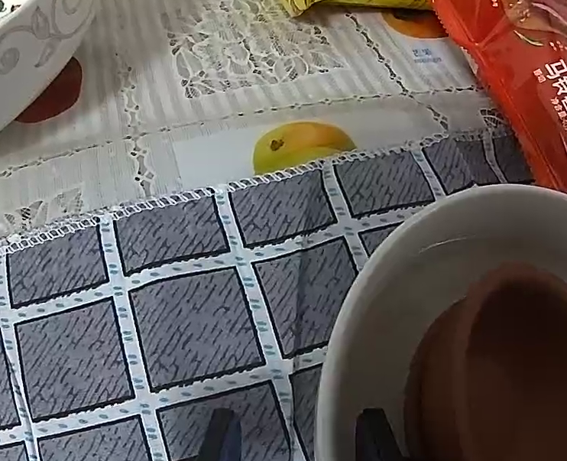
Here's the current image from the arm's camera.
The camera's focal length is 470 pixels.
The range from the camera to the spot at pixel (117, 246) is fifteen centimetres.
The camera is separated from the spot at pixel (264, 152) by seventeen centimetres.
Of the spot at pixel (202, 322) and the spot at pixel (432, 46), the lower depth value goes to the spot at pixel (202, 322).
Along the camera's viewing axis, the spot at pixel (195, 430) is thirteen centimetres out.
In this photo, of the spot at pixel (264, 63) and the spot at pixel (533, 154), the one closer to the camera is the spot at pixel (533, 154).
